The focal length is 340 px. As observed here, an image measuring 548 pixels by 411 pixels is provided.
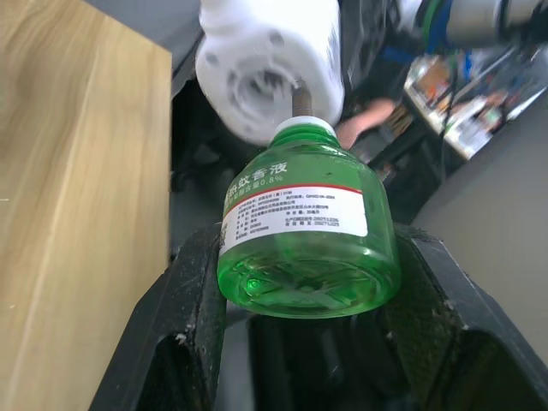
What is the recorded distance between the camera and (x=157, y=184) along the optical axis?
1.178 ft

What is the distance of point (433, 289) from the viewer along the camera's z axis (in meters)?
0.062

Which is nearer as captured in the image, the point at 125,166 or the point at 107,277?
the point at 107,277

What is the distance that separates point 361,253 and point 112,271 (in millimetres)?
264

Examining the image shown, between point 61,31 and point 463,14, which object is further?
point 61,31

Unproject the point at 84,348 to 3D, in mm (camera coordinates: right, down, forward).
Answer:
(-133, 101, 233)

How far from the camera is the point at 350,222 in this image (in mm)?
65

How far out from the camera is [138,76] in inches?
17.49

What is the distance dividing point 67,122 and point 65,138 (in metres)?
0.022

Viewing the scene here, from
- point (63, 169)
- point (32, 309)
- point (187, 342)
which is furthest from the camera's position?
point (63, 169)

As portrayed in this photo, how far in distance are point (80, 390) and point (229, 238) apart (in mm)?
222

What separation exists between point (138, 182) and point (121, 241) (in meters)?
0.073

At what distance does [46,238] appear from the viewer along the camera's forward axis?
0.836ft

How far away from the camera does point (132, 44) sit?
0.479m

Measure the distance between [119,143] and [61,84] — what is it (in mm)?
86

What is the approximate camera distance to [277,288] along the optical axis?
2.95 inches

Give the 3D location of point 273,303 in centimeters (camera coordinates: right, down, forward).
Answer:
(0.0, 2.4, 8.1)

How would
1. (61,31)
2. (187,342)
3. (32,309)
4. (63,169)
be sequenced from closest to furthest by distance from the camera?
1. (187,342)
2. (32,309)
3. (63,169)
4. (61,31)

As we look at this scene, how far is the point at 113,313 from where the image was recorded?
25.8 centimetres

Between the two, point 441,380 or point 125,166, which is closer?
point 441,380

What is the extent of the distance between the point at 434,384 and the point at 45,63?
0.437 m

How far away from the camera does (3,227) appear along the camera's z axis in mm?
241

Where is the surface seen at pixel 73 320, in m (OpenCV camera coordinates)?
(-0.144, 0.083, 0.237)
